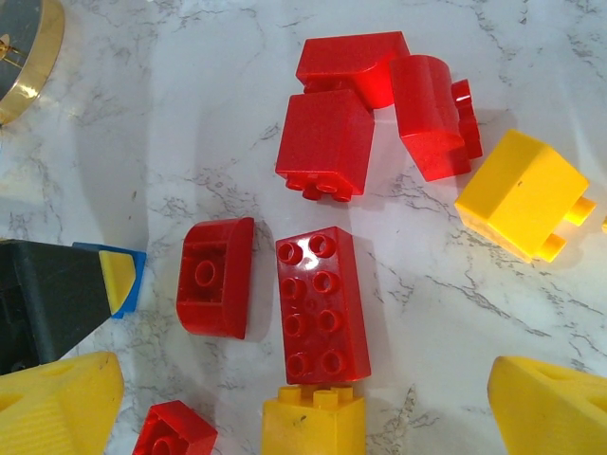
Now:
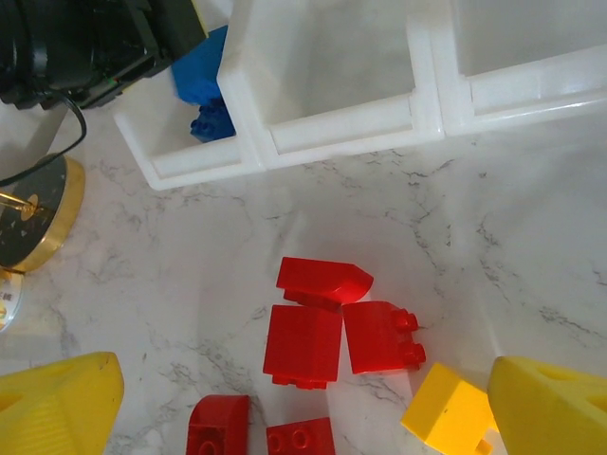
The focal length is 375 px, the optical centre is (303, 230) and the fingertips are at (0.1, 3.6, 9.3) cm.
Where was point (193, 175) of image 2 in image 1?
out of view
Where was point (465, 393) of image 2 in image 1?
[548, 163]
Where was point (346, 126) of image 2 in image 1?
out of view
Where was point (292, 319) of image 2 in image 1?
[314, 108]
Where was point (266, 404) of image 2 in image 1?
[274, 228]
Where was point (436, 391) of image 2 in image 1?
[508, 163]
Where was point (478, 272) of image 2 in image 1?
[563, 50]
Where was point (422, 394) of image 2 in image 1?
[487, 169]
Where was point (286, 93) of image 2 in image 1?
out of view
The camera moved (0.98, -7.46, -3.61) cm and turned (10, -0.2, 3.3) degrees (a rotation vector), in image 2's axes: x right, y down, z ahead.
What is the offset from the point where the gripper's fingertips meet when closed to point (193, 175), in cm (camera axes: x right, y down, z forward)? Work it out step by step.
In image 1: out of view, so can't triangulate
Estimated depth: about 29.5 cm
Right of the camera = (x - centre x) * depth / focal length = (193 - 303) * 29.5 / 375 = -8.7 cm
Down from the camera = (y - centre y) * depth / focal length = (175 - 230) * 29.5 / 375 = -4.3 cm
From the fingertips = (right, down, depth) - fingertips = (-8.7, -4.3, 29.5) - (0.1, 3.6, 9.3) = (-8.8, -7.9, 20.2) cm
Is that point where the fingertips would close? no
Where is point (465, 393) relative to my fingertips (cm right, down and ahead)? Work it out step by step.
In image 1: (548, 163)
Lens distortion: small
With the camera's turn undone = (548, 163) rotated by (-10, 0.2, -3.3) degrees = (543, 215)
Parallax in y = 215 - 393 = -178 px
Pixels from centre = 215 - 230 = -15 px
Depth = (focal length * move down - pixels from centre * move ahead) / parallax = (375 * (-7.46) - (-15) * (-3.61)) / (-178) = (-2797.5 - 54.15) / (-178) = -2851.65 / (-178) = 16.0 cm
Right of the camera: about 7.0 cm
Down from the camera: about 7.1 cm
From the fingertips = (right, down, depth) - fingertips = (7.0, 7.1, 16.0) - (0.1, 3.6, 9.3) = (6.9, 3.5, 6.7) cm
Is that point where the fingertips would close? no
